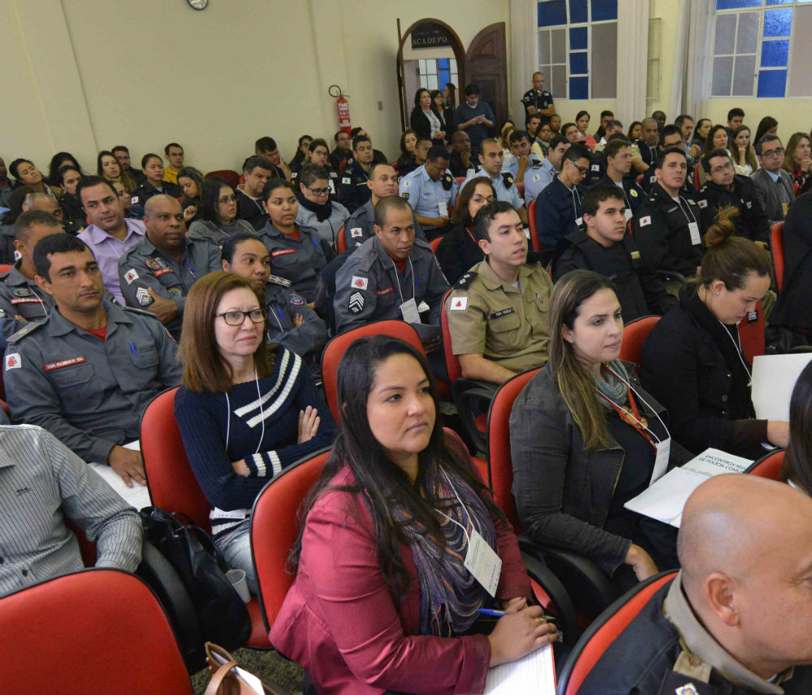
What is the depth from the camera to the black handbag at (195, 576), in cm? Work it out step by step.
Edges: (153, 505), (235, 649)
Actual size across the view ~ 39.9 cm
Apparent size = sqrt((235 - 153)**2 + (649 - 505)**2) = 166 px
Focal length ~ 590 px
Distance = focal length * actual size / apparent size = 590 * 39.9 / 166 = 141.8 cm
